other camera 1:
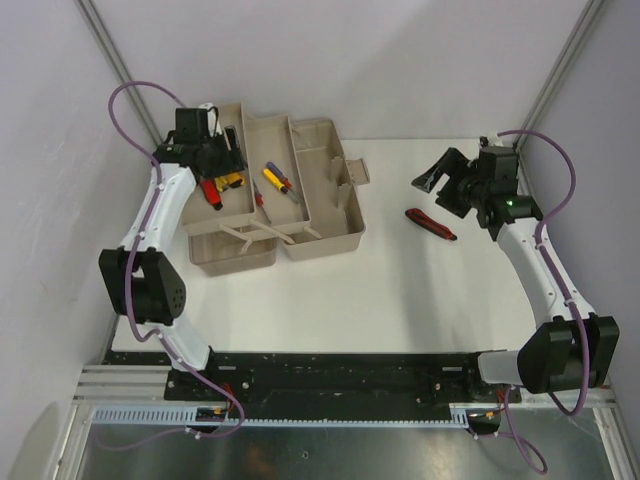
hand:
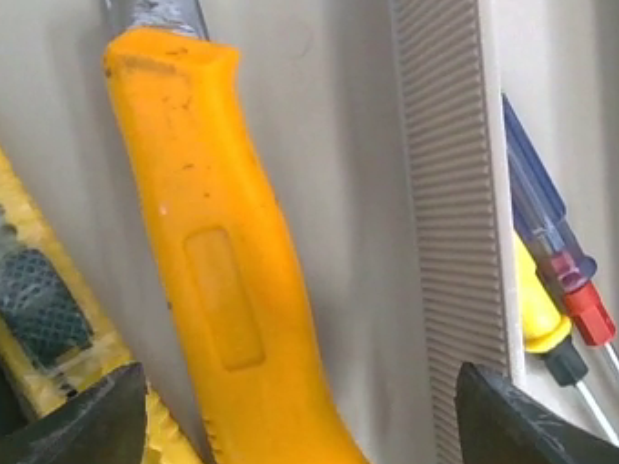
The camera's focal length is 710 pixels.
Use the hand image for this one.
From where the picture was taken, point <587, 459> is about 9.0 centimeters away.
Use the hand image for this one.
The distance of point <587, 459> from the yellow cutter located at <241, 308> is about 7.9 centimeters.
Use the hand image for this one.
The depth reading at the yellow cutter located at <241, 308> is 14.9 centimeters.
